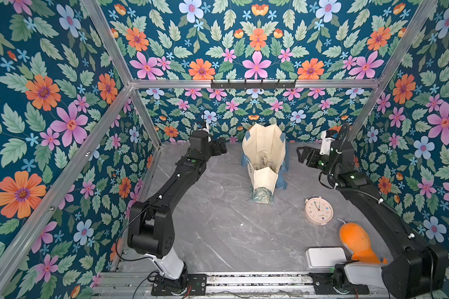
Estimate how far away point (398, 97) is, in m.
0.867
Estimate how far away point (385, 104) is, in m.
0.947
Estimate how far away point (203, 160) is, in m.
0.681
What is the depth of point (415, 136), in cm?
78.7
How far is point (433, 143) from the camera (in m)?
0.713
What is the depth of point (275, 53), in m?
0.857
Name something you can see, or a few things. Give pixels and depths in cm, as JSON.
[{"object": "pink round alarm clock", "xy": [319, 210], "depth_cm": 92.5}, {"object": "black hook rail", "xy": [239, 85], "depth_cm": 93.9}, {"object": "white rectangular box", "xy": [317, 257], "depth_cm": 78.5}]
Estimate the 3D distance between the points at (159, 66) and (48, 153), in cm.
54.9
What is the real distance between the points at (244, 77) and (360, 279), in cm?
89.7
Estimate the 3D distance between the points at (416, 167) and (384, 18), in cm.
59.1
